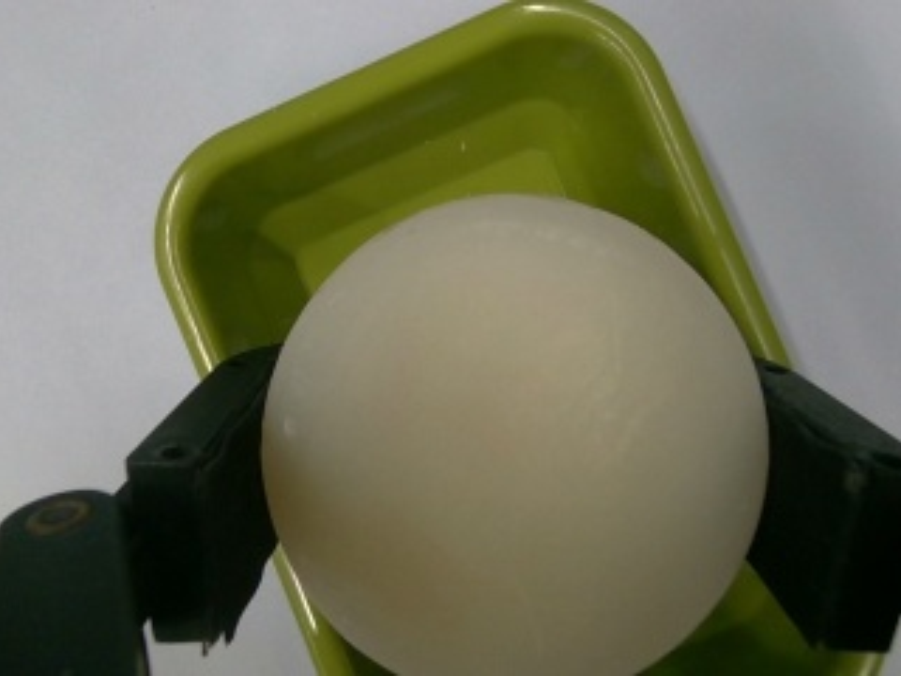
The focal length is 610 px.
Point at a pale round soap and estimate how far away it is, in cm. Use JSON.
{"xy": [516, 429], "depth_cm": 6.5}
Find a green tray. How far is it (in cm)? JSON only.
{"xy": [522, 105], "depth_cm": 11.8}
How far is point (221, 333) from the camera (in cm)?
10.7
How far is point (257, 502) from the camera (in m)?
0.076
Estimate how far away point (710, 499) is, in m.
0.068
